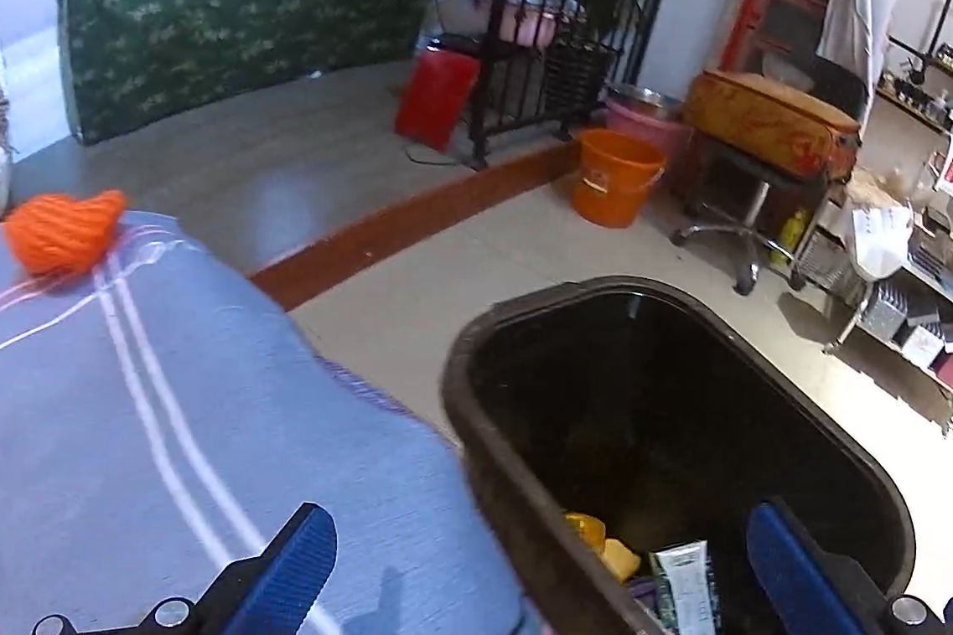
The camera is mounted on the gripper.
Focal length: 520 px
Q1. i need the depth for the bin at (612, 399)
A1. Somewhere near 42.5 cm.

Q2. the orange bucket how wide
A2. I'd estimate 23.3 cm.

Q3. Estimate the true distance between the orange bucket at (621, 168) and the bin at (612, 399).
A3. Roughly 124.2 cm in a straight line.

